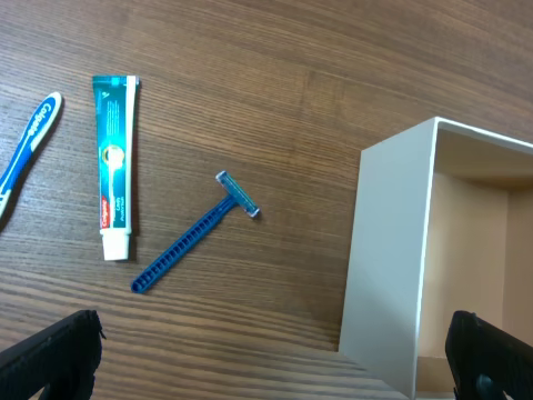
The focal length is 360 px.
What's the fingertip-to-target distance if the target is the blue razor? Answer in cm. Approximately 19.9 centimeters
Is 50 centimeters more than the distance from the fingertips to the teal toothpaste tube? Yes
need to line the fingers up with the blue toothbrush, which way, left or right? Left
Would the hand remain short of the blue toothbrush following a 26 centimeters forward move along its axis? No
